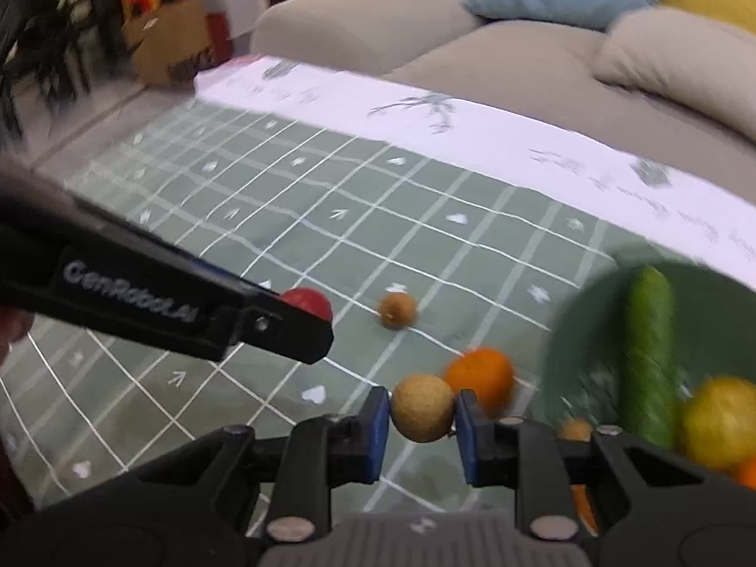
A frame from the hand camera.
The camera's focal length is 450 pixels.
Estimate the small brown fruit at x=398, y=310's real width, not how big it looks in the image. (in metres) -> ~0.028m
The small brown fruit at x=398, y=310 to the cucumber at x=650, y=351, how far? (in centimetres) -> ~16.4cm
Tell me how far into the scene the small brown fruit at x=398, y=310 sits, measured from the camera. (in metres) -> ~0.303m
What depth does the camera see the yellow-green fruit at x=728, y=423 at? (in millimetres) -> ~202mm
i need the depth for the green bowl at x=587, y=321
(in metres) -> ~0.249m
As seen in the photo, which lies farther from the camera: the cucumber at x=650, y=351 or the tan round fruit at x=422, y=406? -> The cucumber
